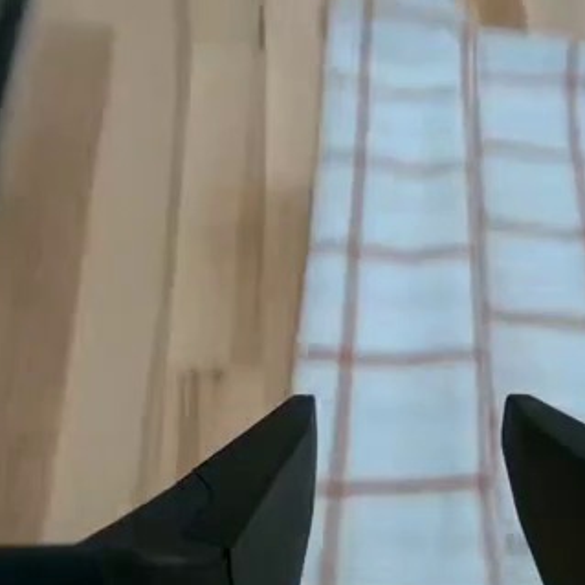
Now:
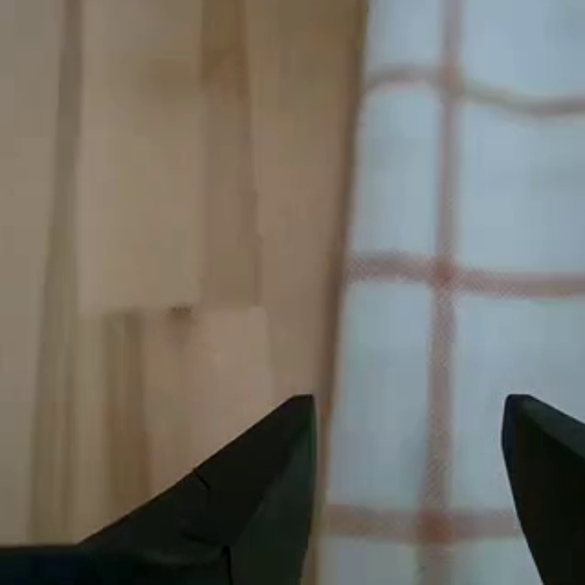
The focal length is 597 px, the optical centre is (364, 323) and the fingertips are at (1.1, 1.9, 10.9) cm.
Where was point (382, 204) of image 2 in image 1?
[314, 319]
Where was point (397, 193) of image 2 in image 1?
[323, 312]
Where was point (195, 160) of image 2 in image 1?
[229, 289]
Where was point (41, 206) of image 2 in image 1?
[152, 314]
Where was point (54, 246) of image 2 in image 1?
[158, 335]
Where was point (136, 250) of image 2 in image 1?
[197, 338]
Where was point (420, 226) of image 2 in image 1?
[333, 331]
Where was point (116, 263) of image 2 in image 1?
[187, 345]
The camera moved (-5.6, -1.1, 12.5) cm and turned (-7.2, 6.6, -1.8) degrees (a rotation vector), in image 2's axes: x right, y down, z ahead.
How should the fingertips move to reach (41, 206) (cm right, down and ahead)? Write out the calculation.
In image 1: (152, 314)
Lens distortion: small, but the point shifts too little to triangulate reliably
Depth ≈ 14.3 cm
Right of the camera = (x - centre x) × depth / focal length = (41 - 364) × 14.3 / 597 = -7.7 cm
Down from the camera = (y - centre y) × depth / focal length = (206 - 323) × 14.3 / 597 = -2.8 cm
Offset = (right, down, depth) - fingertips = (-7.7, -2.8, 14.3) - (1.1, 1.9, 10.9) = (-8.8, -4.7, 3.4) cm
Would closing now pinch that exact spot? no
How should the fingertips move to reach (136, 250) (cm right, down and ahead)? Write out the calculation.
In image 1: (197, 338)
Lens distortion: small, but the point shifts too little to triangulate reliably
Depth ≈ 14.6 cm
Right of the camera = (x - centre x) × depth / focal length = (136 - 364) × 14.6 / 597 = -5.6 cm
Down from the camera = (y - centre y) × depth / focal length = (250 - 323) × 14.6 / 597 = -1.8 cm
Offset = (right, down, depth) - fingertips = (-5.6, -1.8, 14.6) - (1.1, 1.9, 10.9) = (-6.7, -3.7, 3.7) cm
Would closing now pinch that exact spot? no
